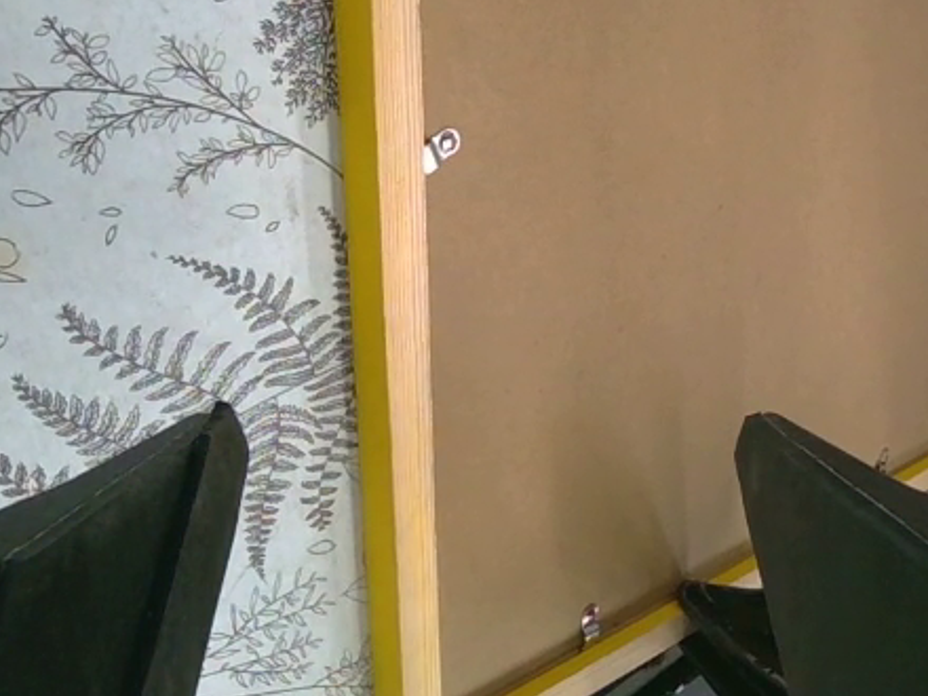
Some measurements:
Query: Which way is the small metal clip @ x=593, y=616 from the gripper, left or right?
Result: right
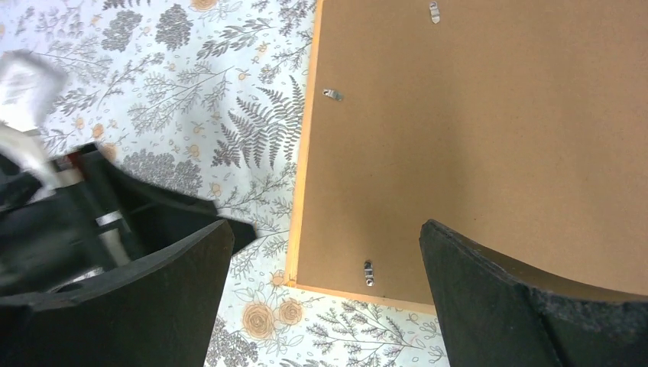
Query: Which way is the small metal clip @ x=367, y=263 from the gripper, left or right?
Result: right
